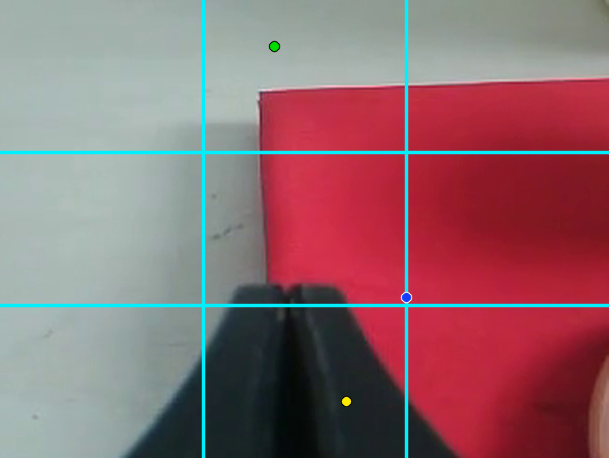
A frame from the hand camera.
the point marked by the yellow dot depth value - 9.0 centimetres.
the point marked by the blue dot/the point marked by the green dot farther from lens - The point marked by the green dot.
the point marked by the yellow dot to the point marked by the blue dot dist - 25.5 centimetres.
